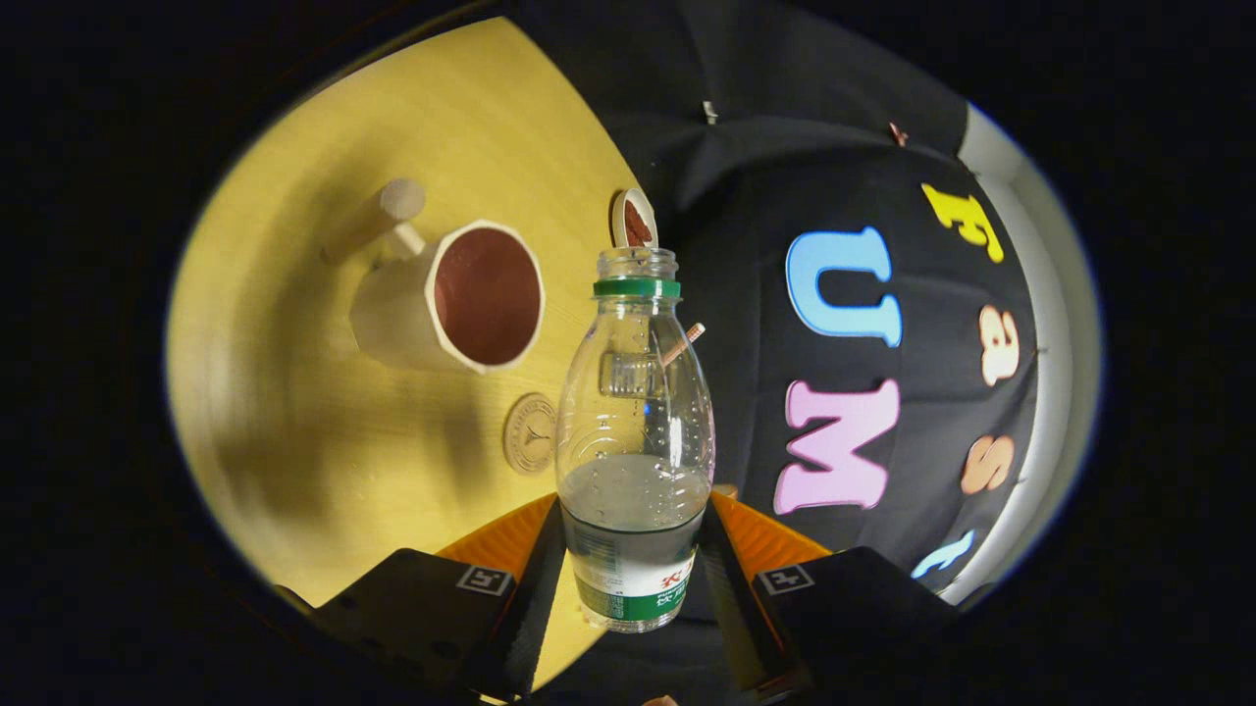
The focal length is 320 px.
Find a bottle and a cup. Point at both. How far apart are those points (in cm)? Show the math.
Bottle: at (634, 437), depth ≈ 9.8 cm
Cup: at (446, 310), depth ≈ 19.2 cm
Difference across the image ≈ 14.7 cm
Depth difference = 19.2 - 9.8 = 9.4 cm
Straight-line distance = sqrt(difference across the image^2 + depth difference^2) = sqrt(14.7^2 + 9.4^2) = 17.4 cm
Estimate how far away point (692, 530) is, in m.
0.106
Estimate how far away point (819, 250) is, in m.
0.639
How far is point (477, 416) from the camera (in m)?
0.239
